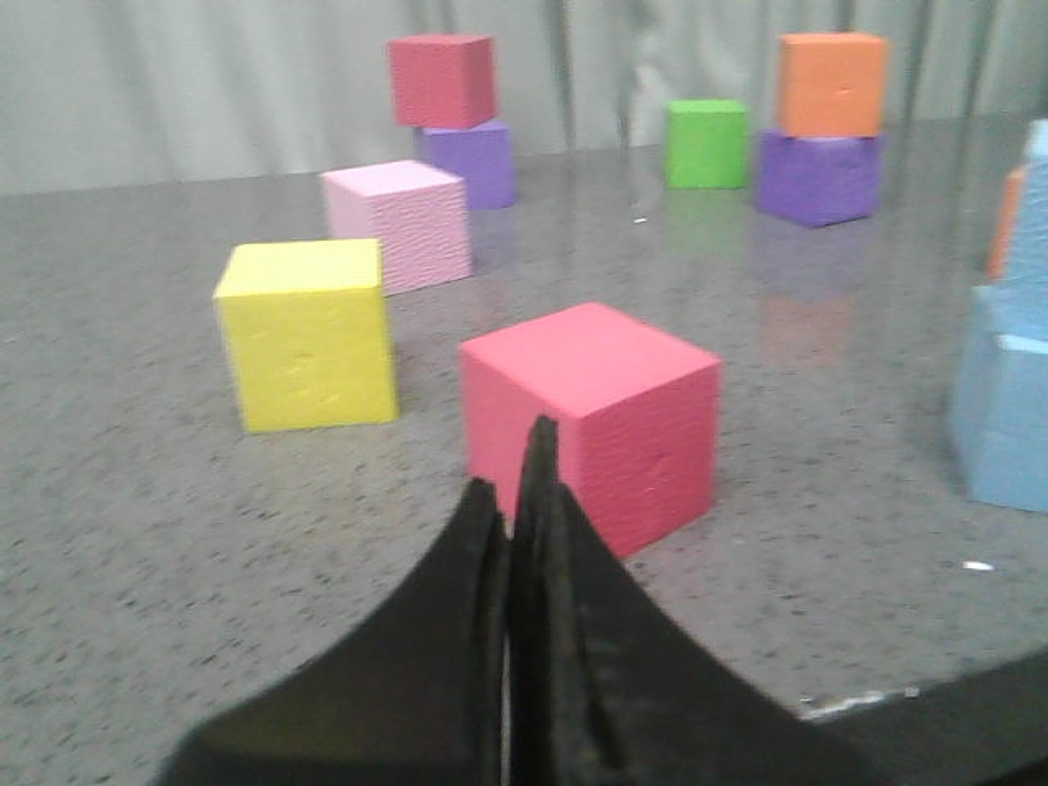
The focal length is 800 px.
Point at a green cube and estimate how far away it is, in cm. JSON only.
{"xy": [708, 131], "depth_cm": 64.7}
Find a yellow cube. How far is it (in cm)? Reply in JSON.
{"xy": [300, 303], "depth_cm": 30.6}
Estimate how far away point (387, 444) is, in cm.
31.9
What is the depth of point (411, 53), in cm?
58.3
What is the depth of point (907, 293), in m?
0.455
